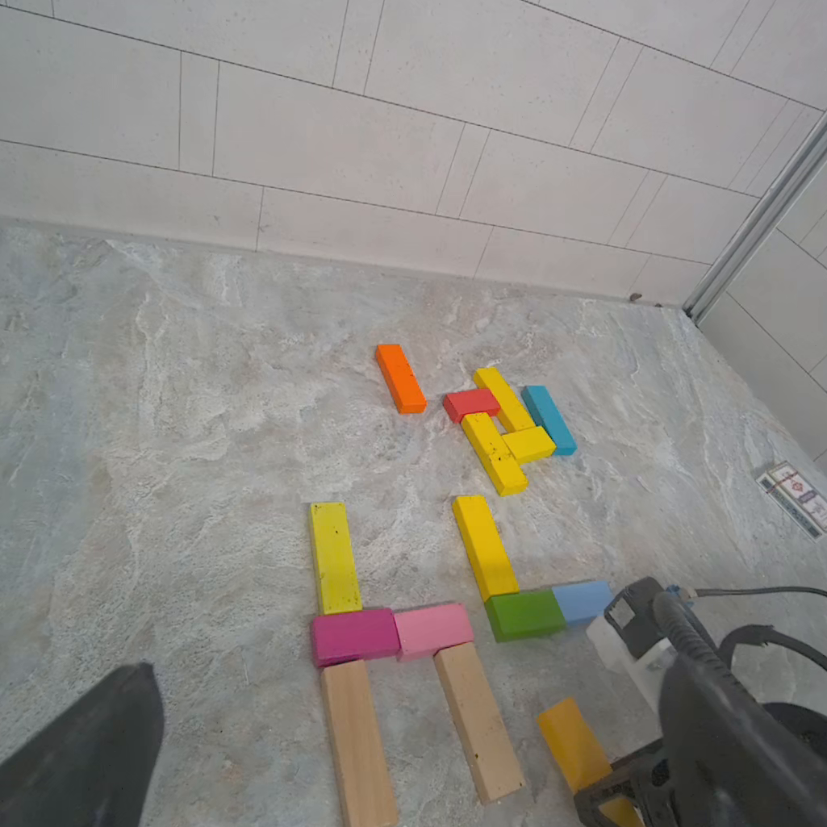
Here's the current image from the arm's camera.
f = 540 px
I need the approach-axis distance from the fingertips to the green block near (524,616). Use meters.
0.239 m
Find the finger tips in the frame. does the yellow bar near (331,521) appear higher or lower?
higher
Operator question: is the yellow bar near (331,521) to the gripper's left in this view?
yes
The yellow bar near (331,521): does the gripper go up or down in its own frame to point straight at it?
down
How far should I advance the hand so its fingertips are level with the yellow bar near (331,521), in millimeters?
273 mm
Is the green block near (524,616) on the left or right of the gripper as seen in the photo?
right
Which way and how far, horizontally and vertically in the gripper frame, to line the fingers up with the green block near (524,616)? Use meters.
right: 0.088 m and down: 0.265 m
